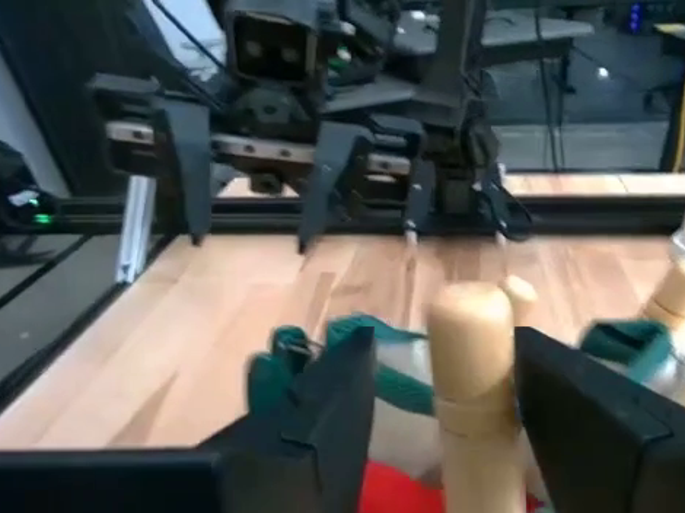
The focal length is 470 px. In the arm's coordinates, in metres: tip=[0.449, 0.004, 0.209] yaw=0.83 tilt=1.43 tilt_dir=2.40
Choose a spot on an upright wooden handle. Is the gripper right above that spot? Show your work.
Upright wooden handle: pixel (471, 363)
Where the gripper would land: below the picture
Offset right in the picture ≈ 0.002 m
Offset up in the picture ≈ -0.016 m, after correcting for the viewing angle (in raw pixels, the point is above the landing spot)
Picture right, in the arm's axes = (cos(yaw), sin(yaw)) = (cos(0.83), sin(0.83)) = (0.675, 0.738)
Picture up, in the arm's axes = (-sin(yaw), cos(yaw)) = (-0.738, 0.675)
Move = offset right × picture right + offset up × picture up = 0.002 × (0.675, 0.738) + (-0.016) × (-0.738, 0.675) = (0.013, -0.009) m
Goal = tip + move = (0.449, 0.004) + (0.013, -0.009) = (0.462, -0.005) m
Distance to move = √(0.013² + (-0.009)²) = 0.016 m
Lined up (within 0.02 m)? 0.016 < 0.02, so yes
